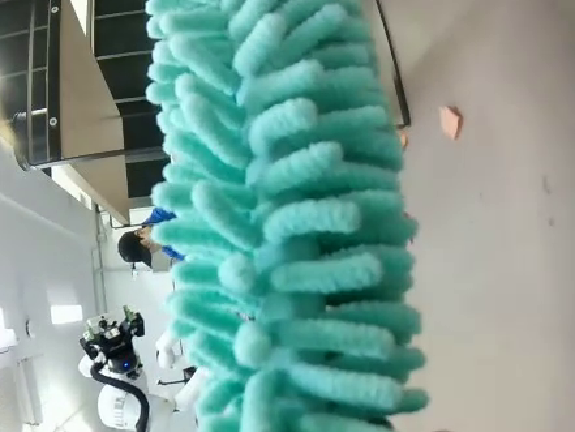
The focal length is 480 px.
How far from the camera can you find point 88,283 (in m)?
4.72

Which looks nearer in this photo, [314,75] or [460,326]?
[314,75]

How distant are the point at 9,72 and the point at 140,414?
527.1cm

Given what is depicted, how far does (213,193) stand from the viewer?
0.327 feet

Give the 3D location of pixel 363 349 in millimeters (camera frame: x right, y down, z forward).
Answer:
(16, 26, 93)

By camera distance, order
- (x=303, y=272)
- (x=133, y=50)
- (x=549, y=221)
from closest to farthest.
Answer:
(x=303, y=272)
(x=549, y=221)
(x=133, y=50)

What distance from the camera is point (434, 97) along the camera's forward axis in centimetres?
40.9

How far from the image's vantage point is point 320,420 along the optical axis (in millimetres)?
90

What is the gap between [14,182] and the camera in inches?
123.80

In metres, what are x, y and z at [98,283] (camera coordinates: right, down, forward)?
(-2.134, 0.746, 5.049)

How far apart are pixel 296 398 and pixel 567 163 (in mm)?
245

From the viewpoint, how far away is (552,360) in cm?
27.4

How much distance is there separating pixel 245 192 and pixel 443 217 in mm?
350

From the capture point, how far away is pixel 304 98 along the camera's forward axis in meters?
0.10

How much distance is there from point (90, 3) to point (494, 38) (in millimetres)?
6055

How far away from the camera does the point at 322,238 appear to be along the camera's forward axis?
0.10m

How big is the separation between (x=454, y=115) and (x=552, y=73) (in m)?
0.13

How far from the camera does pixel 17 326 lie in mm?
2949

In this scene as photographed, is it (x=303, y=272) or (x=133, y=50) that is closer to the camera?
(x=303, y=272)

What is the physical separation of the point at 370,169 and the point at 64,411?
424.8cm

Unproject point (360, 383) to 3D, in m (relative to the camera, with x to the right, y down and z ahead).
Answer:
(0.015, 0.033, 0.090)

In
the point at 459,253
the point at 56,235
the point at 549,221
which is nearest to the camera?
the point at 549,221
